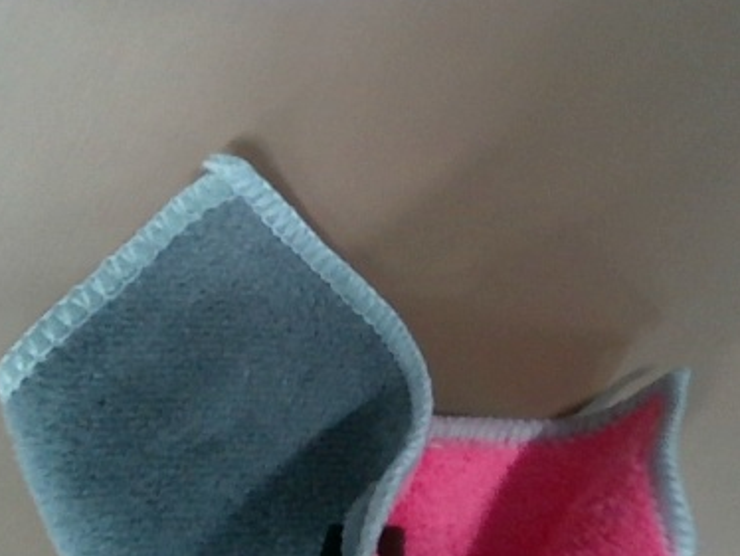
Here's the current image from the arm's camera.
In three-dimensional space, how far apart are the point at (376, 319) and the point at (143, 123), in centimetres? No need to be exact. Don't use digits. Six centimetres
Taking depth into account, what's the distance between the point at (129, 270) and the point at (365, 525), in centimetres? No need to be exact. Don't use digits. Seven centimetres
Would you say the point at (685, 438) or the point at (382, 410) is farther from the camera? The point at (685, 438)
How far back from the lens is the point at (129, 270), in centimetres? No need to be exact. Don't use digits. Fifteen centimetres
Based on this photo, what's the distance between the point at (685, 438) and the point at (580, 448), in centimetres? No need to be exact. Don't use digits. Four centimetres
